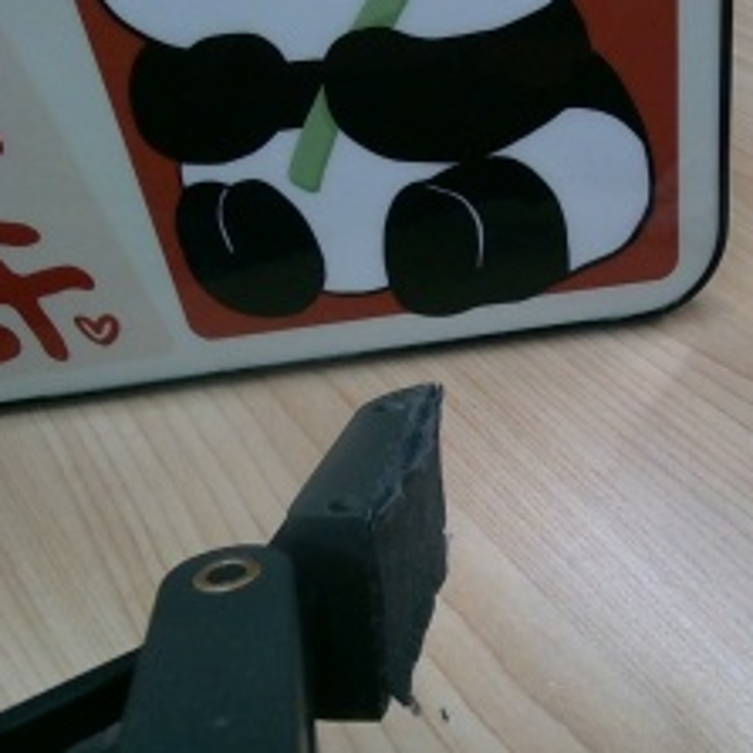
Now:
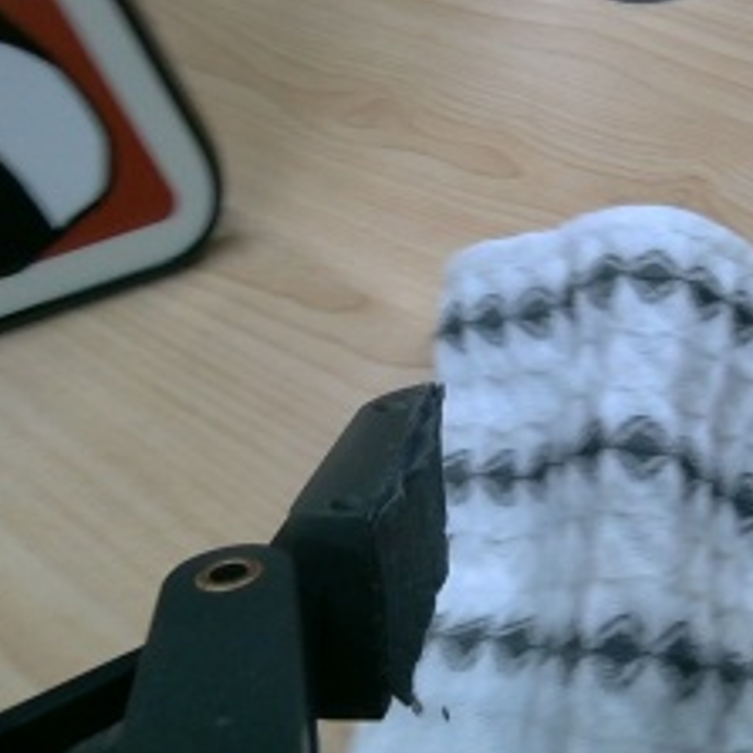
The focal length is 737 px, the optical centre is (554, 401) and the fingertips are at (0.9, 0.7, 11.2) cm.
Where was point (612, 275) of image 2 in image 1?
out of view
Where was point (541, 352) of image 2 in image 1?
out of view
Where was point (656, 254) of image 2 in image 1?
out of view
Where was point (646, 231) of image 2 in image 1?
out of view
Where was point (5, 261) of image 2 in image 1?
[515, 289]
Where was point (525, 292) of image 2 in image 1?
out of view
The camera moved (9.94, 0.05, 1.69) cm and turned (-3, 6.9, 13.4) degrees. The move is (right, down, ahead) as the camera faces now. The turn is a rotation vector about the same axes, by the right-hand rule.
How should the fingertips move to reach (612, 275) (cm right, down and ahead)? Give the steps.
Same point in image 1: out of view, so can't triangulate
Depth by eye ≈ 14.4 cm
Right of the camera = (x - centre x) * depth / focal length = (612 - 554) * 14.4 / 737 = 1.1 cm
Down from the camera = (y - centre y) * depth / focal length = (275 - 401) * 14.4 / 737 = -2.5 cm
Offset = (right, down, depth) - fingertips = (1.1, -2.5, 14.4) - (0.9, 0.7, 11.2) = (0.2, -3.2, 3.2) cm
If I closed now, would that point be between the fingertips? no
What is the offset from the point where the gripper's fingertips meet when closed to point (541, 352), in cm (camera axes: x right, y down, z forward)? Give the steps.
Same point in image 1: out of view, so can't triangulate
Depth by eye ≈ 15.6 cm
Right of the camera = (x - centre x) * depth / focal length = (541 - 554) * 15.6 / 737 = -0.3 cm
Down from the camera = (y - centre y) * depth / focal length = (352 - 401) * 15.6 / 737 = -1.0 cm
Offset = (right, down, depth) - fingertips = (-0.3, -1.0, 15.6) - (0.9, 0.7, 11.2) = (-1.2, -1.7, 4.4) cm
If I closed now, would that point be between the fingertips? no
